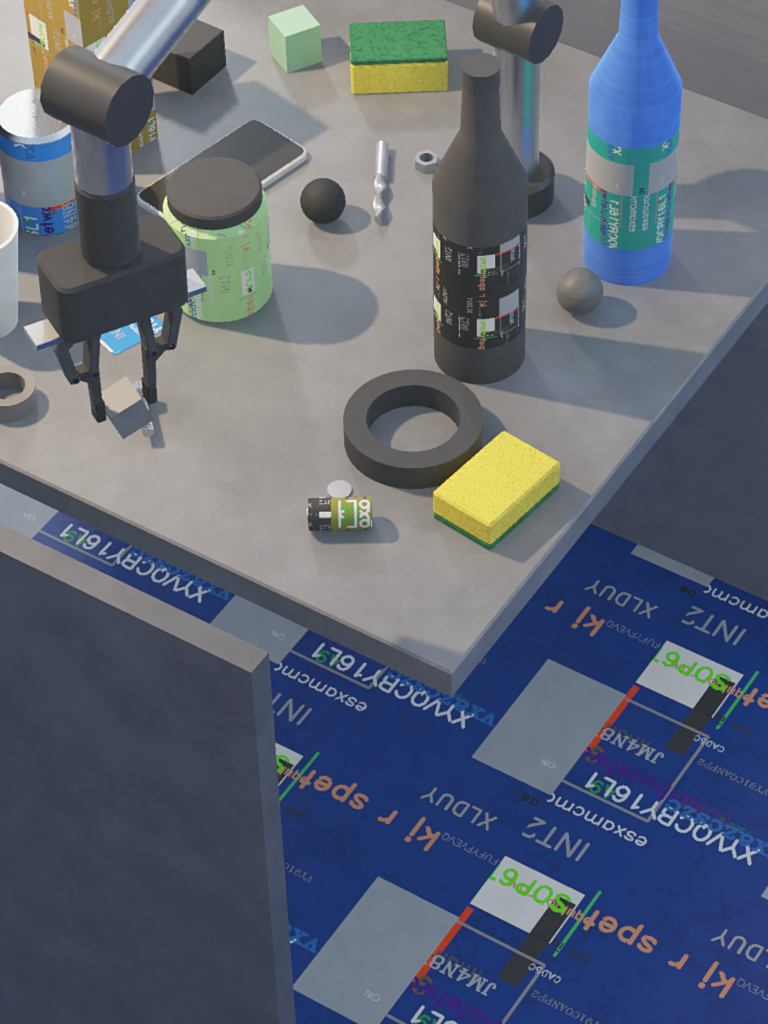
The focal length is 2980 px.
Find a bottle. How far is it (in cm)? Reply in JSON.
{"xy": [480, 239], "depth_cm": 233.7}
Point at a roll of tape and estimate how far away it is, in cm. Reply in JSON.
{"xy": [404, 395], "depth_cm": 242.7}
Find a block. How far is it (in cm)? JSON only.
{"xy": [125, 408], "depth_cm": 219.3}
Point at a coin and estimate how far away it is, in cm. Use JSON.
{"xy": [339, 489], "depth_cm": 237.0}
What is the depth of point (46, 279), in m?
2.091
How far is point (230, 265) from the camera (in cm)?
245.8
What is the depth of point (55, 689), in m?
2.050
